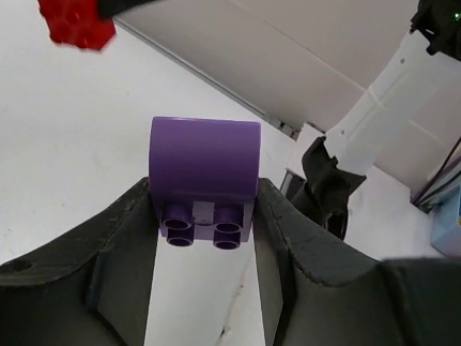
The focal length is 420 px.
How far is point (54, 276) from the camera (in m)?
0.064
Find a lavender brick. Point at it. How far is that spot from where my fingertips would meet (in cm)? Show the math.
Where the fingertips would meet: pixel (203, 185), depth ≈ 14.9 cm
Lavender brick: pixel (205, 168), depth ≈ 12.0 cm
Forward = object depth - fingertip depth = 12.0 - 14.9 = -2.9 cm
Right of the fingertips ≈ 0.2 cm
Down from the fingertips ≈ -0.8 cm
Total distance = √(forward² + right² + down²) = √((-2.9)² + 0.2² + (-0.8)²) = 3.0 cm
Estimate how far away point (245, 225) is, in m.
0.135
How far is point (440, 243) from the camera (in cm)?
77.8
